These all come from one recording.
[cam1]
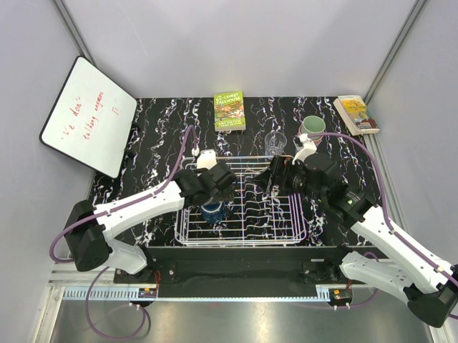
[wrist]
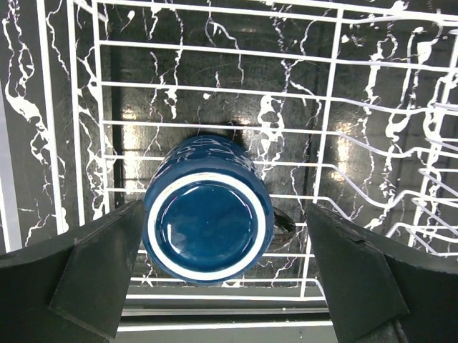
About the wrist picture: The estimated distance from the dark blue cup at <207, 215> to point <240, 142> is 11.7 centimeters.
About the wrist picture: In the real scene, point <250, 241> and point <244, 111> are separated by 13.4 centimeters, point to point.
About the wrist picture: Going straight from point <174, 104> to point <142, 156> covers 5.7 centimeters.
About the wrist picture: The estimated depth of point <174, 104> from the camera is 25.0 centimeters.
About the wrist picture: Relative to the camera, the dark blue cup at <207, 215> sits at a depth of 16.2 centimeters.
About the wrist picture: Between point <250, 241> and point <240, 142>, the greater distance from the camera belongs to point <240, 142>.
